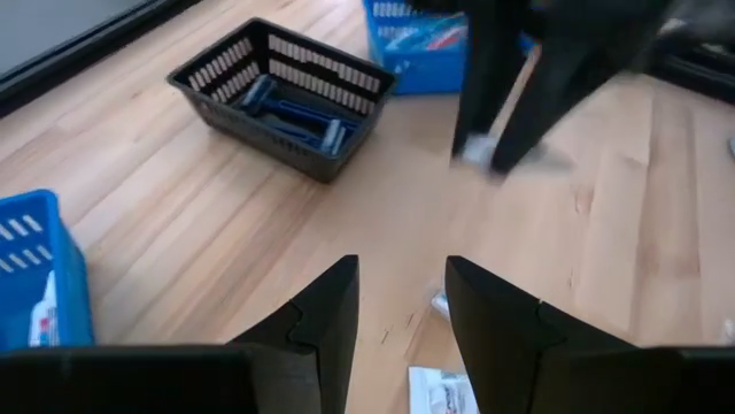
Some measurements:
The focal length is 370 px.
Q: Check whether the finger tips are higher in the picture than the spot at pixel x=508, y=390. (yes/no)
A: yes
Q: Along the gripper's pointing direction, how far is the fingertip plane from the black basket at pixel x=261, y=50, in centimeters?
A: about 28.5 cm
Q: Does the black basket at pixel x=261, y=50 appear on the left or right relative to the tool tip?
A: left
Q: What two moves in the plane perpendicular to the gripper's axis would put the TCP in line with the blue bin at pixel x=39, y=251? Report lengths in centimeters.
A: left 21.9 cm, down 4.8 cm
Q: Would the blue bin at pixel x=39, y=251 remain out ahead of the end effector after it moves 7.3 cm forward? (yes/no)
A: yes
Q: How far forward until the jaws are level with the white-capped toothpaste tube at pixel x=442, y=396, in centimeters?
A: about 7.2 cm
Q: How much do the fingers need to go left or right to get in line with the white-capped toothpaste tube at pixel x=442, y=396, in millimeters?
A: right 32 mm
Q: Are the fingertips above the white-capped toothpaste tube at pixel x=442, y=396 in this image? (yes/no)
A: yes
